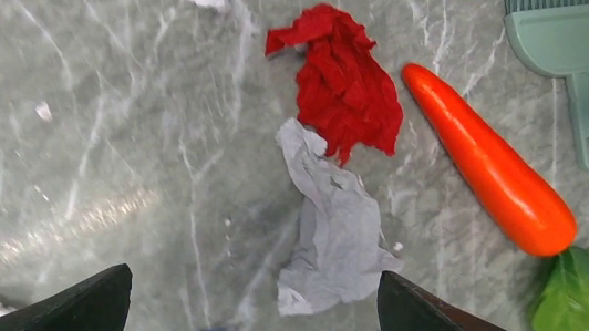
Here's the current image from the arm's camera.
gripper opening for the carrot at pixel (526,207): 3.8cm
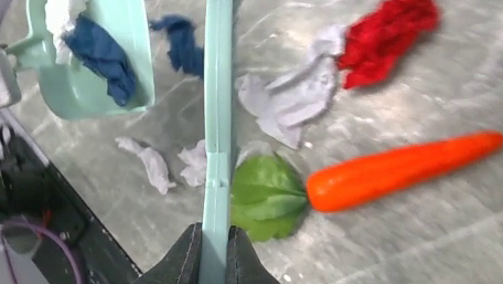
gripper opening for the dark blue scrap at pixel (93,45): 3.0cm
